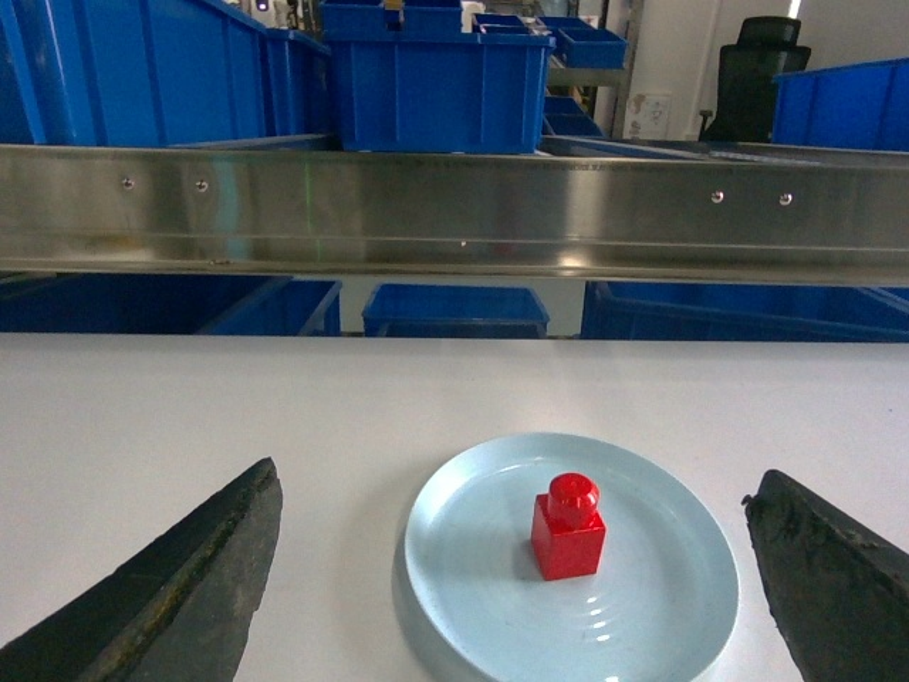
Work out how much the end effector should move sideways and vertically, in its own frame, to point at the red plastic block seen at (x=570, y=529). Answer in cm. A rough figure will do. 4 cm to the right, 16 cm down
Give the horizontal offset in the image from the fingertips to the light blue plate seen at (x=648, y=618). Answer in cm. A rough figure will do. 8 cm to the right
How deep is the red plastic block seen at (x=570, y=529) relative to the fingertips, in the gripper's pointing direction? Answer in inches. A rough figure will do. 5 in
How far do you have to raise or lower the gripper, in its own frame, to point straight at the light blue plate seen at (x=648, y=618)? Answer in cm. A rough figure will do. 19 cm down
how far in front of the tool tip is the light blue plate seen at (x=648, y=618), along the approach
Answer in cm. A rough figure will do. 11 cm
